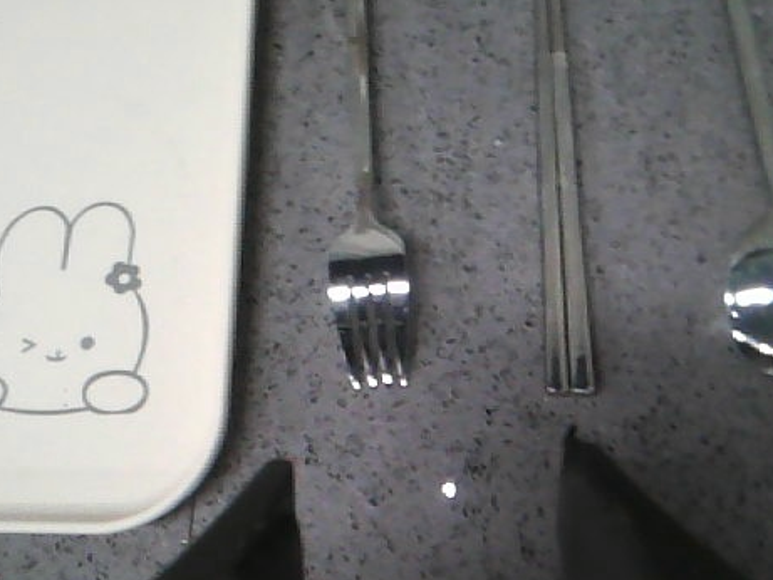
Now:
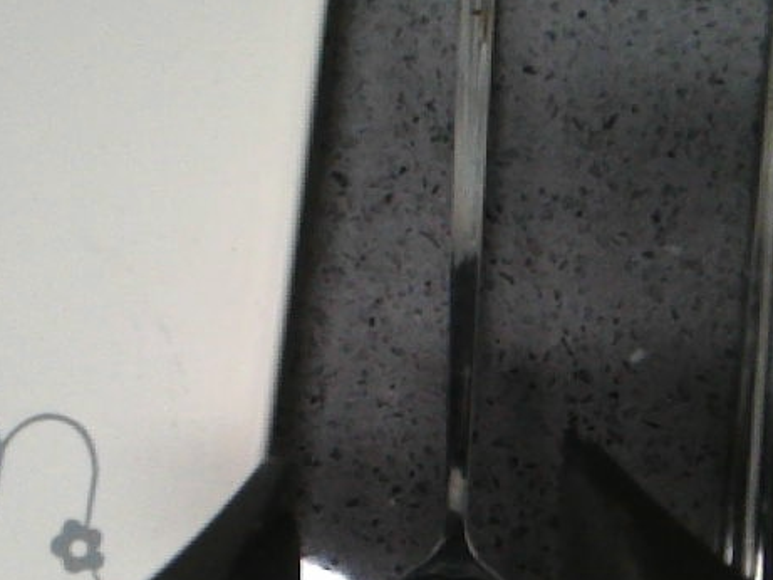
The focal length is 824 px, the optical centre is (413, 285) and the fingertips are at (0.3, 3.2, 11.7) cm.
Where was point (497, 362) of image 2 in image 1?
[388, 136]
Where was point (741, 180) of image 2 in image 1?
[527, 10]
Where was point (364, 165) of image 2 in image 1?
[293, 36]
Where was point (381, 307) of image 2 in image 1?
[311, 115]
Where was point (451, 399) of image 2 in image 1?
[361, 160]
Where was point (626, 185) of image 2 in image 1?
[457, 23]
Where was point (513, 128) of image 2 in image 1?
[385, 2]
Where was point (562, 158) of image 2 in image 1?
[416, 14]
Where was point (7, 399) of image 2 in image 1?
[73, 198]
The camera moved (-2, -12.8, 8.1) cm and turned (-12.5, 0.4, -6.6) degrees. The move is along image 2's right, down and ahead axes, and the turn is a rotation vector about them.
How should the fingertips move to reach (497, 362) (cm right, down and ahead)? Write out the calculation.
Match in image 1: (388, 136)
Lens distortion: small
With the camera's turn undone = (388, 136) rotated by (12.5, -0.4, 6.6) degrees = (410, -63)
Shift in y = -63 - 362 = -425 px
Pixels from centre = -63 - 285 = -348 px
Depth = (focal length · move down - pixels from centre · move ahead) / shift = (824 · (-12.8) - (-348) · 8.1) / (-425) = (-10547.2 - (-2818.8)) / (-425) = -7728.4 / (-425) = 18.2 cm
Right of the camera = (x - centre x) · depth / focal length = (497 - 413) · 18.2 / 824 = 1.9 cm
Down from the camera = (y - centre y) · depth / focal length = (362 - 285) · 18.2 / 824 = 1.7 cm
Offset = (right, down, depth) - fingertips = (1.9, 1.7, 18.2) - (0.3, 3.2, 11.7) = (1.6, -1.5, 6.5) cm
If I closed now, would that point be between the fingertips? no
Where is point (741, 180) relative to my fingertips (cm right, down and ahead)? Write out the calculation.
Match in image 1: (527, 10)
Lens distortion: small
With the camera's turn undone = (527, 10) rotated by (12.5, -0.4, 6.6) degrees = (578, -191)
Shift in y = -191 - 180 = -371 px
Pixels from centre = -191 - 285 = -476 px
Depth = (focal length · move down - pixels from centre · move ahead) / shift = (824 · (-12.8) - (-476) · 8.1) / (-371) = (-10547.2 - (-3855.6)) / (-371) = -6691.6 / (-371) = 18.0 cm
Right of the camera = (x - centre x) · depth / focal length = (741 - 413) · 18.0 / 824 = 7.2 cm
Down from the camera = (y - centre y) · depth / focal length = (180 - 285) · 18.0 / 824 = -2.3 cm
Offset = (right, down, depth) - fingertips = (7.2, -2.3, 18.0) - (0.3, 3.2, 11.7) = (6.9, -5.5, 6.3) cm
If I closed now, would that point be between the fingertips? no
